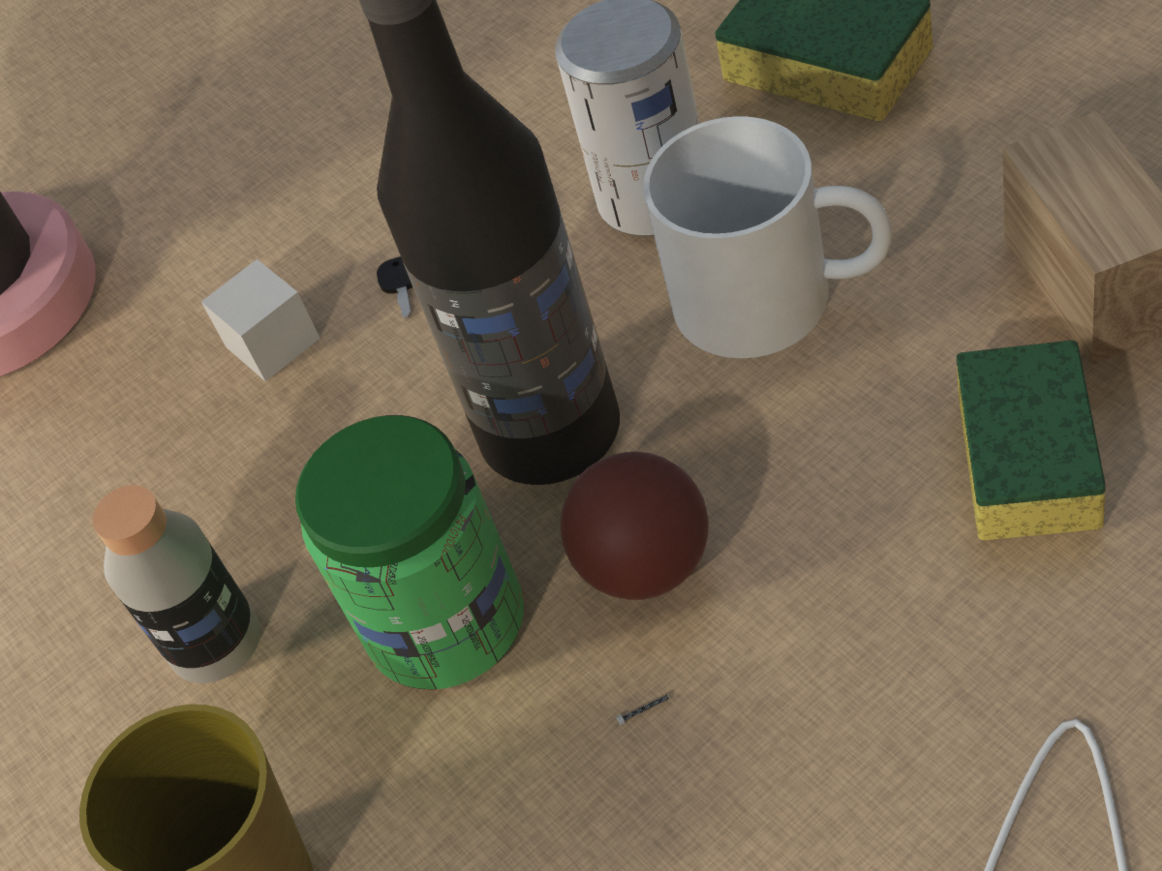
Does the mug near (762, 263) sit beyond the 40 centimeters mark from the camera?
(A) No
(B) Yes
B
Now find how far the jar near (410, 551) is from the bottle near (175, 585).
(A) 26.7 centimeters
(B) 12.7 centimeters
B
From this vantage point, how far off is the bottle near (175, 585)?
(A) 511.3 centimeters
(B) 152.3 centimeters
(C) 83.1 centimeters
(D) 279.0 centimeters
C
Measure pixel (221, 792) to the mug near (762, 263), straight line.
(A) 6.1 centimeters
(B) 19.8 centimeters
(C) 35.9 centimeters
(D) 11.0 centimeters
C
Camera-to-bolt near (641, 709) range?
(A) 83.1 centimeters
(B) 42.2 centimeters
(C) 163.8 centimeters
A
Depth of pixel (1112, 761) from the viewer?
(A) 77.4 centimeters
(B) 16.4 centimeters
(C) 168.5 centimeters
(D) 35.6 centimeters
A
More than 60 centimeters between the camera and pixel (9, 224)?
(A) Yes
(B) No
A
